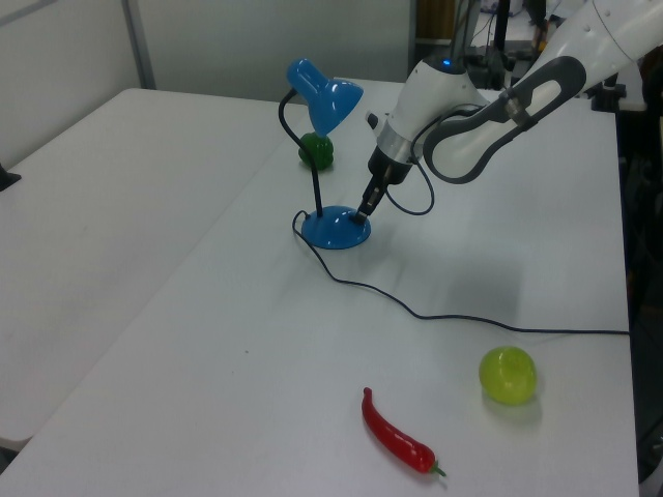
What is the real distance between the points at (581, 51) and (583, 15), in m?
0.052
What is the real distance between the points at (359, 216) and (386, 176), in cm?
12.5
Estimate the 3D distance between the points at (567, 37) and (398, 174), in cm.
35.8
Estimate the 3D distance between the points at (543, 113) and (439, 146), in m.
0.153
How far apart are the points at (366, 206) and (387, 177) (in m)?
0.067
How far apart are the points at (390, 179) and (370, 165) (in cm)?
4.5
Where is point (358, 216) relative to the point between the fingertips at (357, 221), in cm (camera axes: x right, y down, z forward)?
0.1, -0.7, -2.3
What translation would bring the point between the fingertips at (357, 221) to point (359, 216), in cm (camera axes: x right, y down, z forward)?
0.3, -0.7, -2.4
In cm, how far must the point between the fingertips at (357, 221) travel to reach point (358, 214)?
2.8
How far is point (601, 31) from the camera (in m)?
0.851
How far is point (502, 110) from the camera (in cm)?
90.6
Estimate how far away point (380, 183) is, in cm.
113.1
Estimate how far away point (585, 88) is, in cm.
88.7
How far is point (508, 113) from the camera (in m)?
0.905
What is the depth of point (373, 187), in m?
1.137
